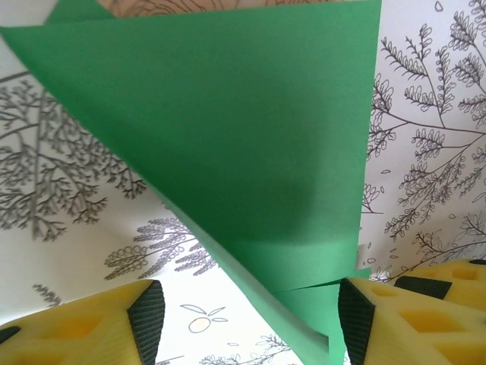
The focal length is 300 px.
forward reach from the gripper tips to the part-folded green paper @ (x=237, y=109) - 1.9 centimeters
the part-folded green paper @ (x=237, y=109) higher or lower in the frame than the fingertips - Higher
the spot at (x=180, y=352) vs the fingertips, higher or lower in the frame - Lower
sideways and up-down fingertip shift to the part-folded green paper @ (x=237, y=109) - Left: 0.4 centimeters, then up: 5.3 centimeters
